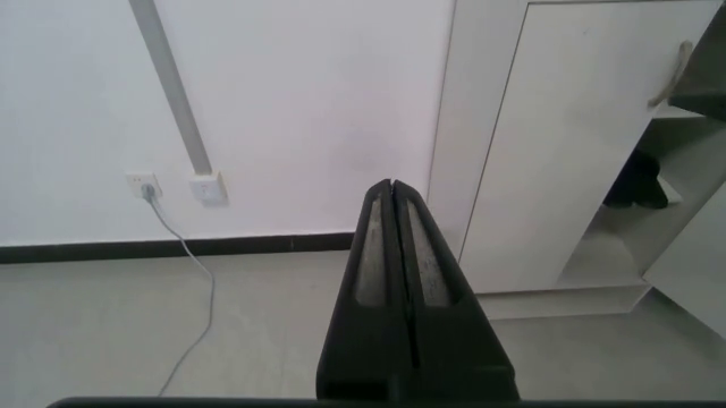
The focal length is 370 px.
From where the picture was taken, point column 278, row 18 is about 0.779m away.
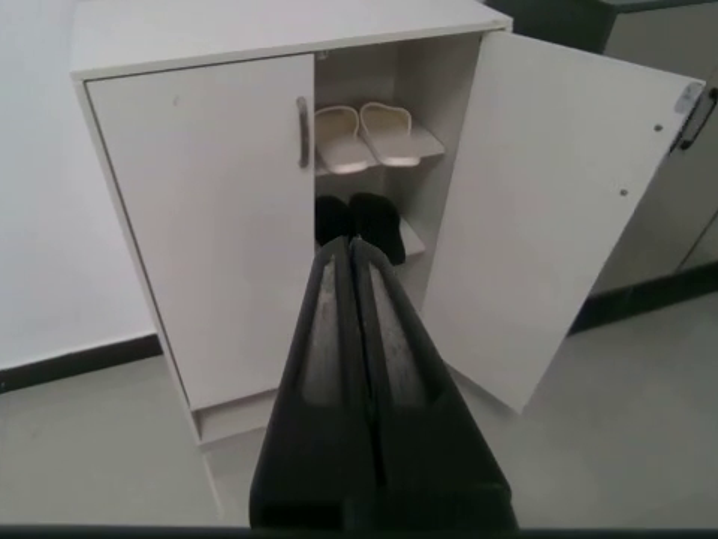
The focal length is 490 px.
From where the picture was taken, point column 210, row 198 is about 0.677m away.
